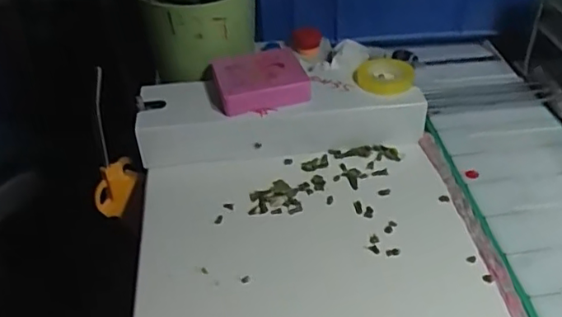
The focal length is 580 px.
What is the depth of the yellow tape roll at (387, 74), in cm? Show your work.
Edges: (353, 77), (414, 76)
Actual span parallel to the image plane ≈ 5.6 cm
Span in pixels = √((414 − 353)² + (77 − 76)²) = 61 px
Depth = focal length × actual span ÷ span in pixels = 580 × 5.6 ÷ 61 = 53.2 cm
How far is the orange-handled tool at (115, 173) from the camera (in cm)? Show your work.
Edges: (101, 67), (100, 211)
Actual span parallel to the image plane ≈ 13.2 cm
Span in pixels = √((101 − 100)² + (211 − 67)²) = 144 px
Depth = focal length × actual span ÷ span in pixels = 580 × 13.2 ÷ 144 = 53.2 cm
